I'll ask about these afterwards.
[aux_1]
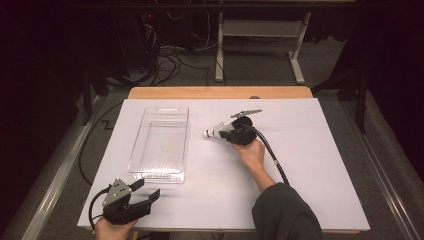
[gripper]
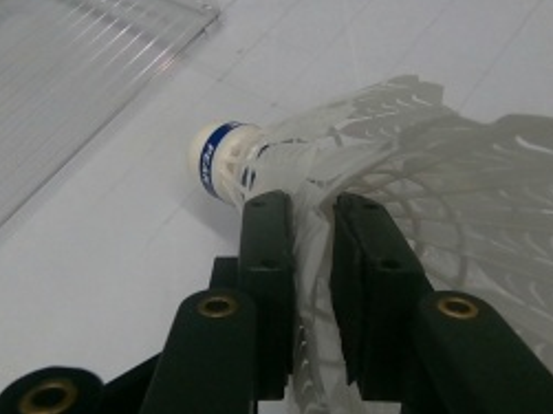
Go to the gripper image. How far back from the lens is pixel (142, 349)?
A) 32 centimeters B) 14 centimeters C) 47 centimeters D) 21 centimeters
B)
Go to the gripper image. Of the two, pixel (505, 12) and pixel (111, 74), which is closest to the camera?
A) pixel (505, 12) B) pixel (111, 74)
A)
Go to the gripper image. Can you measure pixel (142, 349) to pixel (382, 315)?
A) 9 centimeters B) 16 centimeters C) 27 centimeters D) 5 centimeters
A)
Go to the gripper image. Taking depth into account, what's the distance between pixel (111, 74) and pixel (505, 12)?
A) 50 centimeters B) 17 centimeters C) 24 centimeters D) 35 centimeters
B)
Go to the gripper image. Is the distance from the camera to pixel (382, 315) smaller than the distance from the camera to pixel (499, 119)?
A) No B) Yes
B)
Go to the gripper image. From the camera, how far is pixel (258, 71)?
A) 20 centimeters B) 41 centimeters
A)
